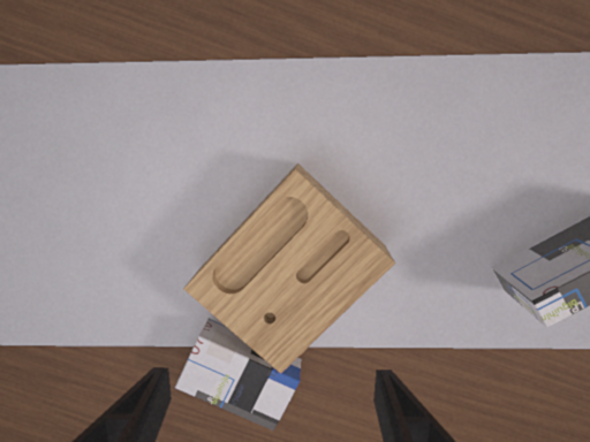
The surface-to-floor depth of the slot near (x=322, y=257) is 0.01 m.
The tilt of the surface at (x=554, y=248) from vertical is 0°.
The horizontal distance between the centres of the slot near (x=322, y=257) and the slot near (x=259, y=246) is 0.05 m.
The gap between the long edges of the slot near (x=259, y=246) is 0.03 m.
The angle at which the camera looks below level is 78°.
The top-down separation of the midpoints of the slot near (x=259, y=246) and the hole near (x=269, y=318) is 0.06 m.
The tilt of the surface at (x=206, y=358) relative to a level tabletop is 0°.
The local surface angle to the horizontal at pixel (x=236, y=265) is 0°.
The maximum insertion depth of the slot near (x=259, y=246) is 0.01 m.
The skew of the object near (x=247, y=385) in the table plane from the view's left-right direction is 25°.
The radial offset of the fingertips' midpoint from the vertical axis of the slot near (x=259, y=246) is 0.03 m.
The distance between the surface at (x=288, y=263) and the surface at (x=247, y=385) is 0.12 m.
